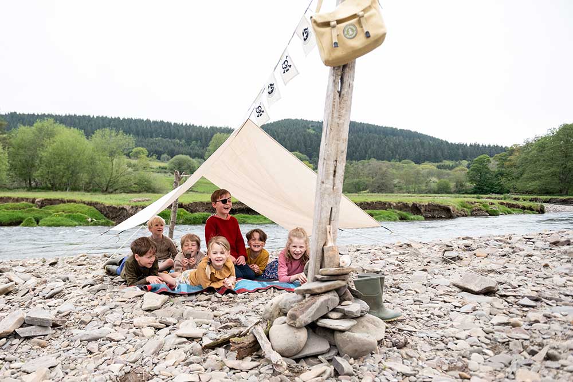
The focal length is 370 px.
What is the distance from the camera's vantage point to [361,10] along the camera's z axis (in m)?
2.73

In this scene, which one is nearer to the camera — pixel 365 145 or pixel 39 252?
pixel 39 252

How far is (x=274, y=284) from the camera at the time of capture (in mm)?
4645

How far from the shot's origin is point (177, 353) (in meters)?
2.86

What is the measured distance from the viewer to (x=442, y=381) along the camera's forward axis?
2.25 meters

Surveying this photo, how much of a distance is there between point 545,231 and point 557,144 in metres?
23.9

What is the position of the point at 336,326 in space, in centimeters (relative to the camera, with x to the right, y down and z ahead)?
(37, 100, 274)

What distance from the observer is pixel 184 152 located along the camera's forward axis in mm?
55062

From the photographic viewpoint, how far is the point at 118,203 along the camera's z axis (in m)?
21.2

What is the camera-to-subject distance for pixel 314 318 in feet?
9.16

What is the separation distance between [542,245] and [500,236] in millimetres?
3685

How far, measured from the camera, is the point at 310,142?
46.2 m

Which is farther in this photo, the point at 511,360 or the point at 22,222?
the point at 22,222

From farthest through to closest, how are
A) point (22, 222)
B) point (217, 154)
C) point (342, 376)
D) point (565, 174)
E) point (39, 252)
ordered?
point (565, 174) > point (22, 222) > point (39, 252) > point (217, 154) > point (342, 376)

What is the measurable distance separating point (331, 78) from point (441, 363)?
2.28 metres

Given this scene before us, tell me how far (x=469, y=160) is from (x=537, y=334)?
2365 inches

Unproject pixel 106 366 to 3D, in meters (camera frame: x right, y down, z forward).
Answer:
(-1.32, 1.29, 2.72)

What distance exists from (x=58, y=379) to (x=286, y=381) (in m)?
1.59

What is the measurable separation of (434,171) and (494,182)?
7.86 meters

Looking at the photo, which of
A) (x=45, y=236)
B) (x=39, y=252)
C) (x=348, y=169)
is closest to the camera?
(x=39, y=252)

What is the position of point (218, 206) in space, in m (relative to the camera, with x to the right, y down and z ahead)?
(-0.93, 0.21, 5.11)

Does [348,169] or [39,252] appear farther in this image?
[348,169]

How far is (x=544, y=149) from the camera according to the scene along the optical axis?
3195 centimetres
